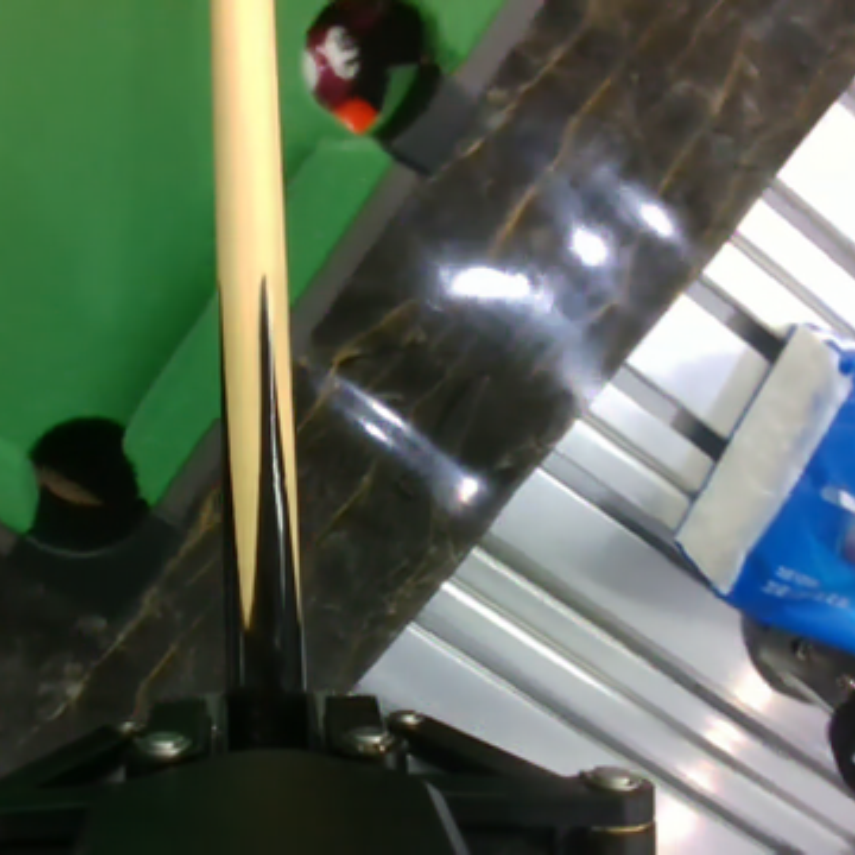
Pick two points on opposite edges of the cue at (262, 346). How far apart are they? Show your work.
Physical size ≈ 1.0 cm
Endpoints: (221, 348), (287, 345)
Apparent size = sqrt((287 - 221)^2 + (348 - 345)^2) = 66 px
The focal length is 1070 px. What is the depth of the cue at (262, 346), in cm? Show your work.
Distance = focal length * physical size / apparent size = 1070 * 1.0 / 66 = 16.2 cm
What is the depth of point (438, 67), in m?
0.28
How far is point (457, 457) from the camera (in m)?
0.39
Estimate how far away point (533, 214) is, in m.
0.36
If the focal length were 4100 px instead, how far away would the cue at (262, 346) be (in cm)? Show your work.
Distance = focal length * physical size / apparent size = 4100 * 1.0 / 66 = 62.1 cm
